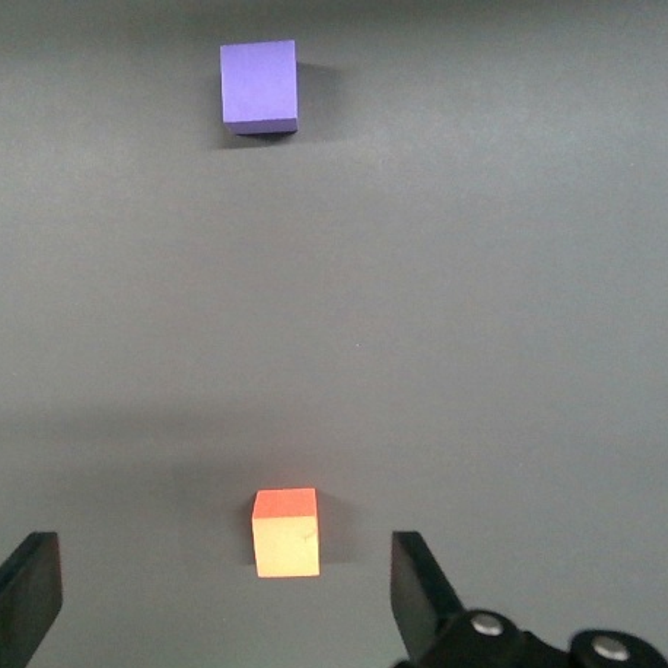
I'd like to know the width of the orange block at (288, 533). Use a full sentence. A grasp on the orange block at (288, 533) requires a jaw opening of about 6.2 cm.
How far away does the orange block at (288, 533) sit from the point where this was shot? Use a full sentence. Along the camera's viewing axis, the orange block at (288, 533) is 53.4 cm out.
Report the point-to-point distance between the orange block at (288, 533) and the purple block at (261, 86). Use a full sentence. The 3D distance between the orange block at (288, 533) and the purple block at (261, 86) comes to 39.7 cm.
